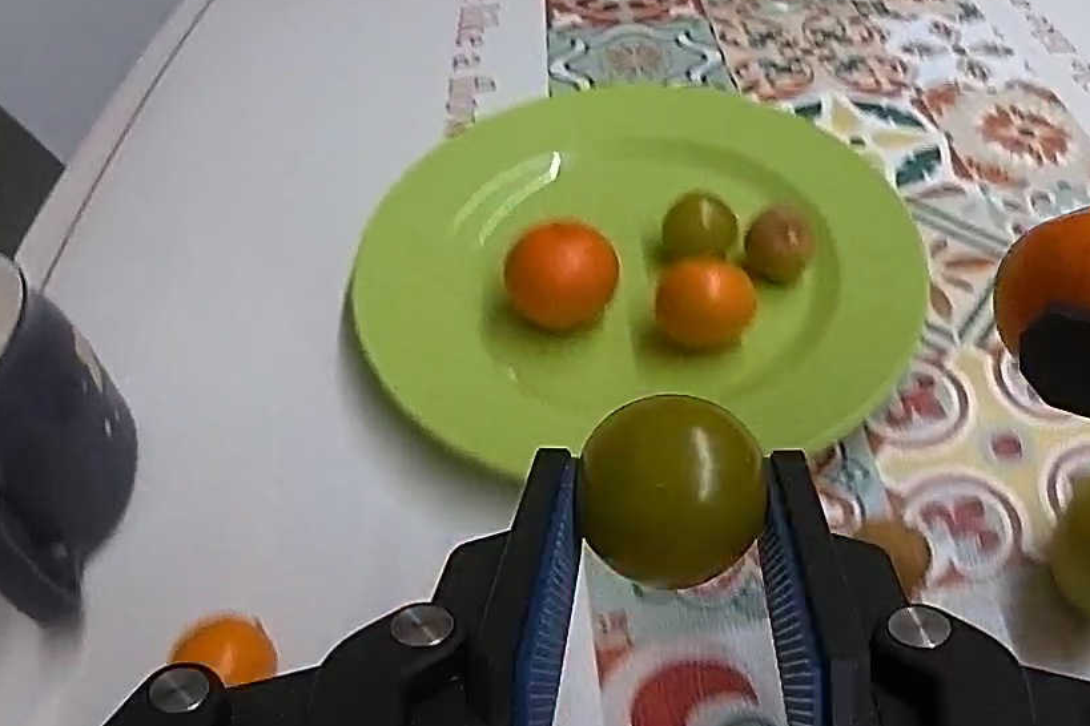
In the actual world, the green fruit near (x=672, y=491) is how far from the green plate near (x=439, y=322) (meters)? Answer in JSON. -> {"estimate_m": 0.202}
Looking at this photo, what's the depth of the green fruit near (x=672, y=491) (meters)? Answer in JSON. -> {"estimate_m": 0.107}
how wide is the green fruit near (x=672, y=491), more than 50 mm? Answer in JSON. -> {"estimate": false}
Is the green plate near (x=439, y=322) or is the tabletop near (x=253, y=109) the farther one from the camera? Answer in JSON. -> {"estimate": "tabletop"}
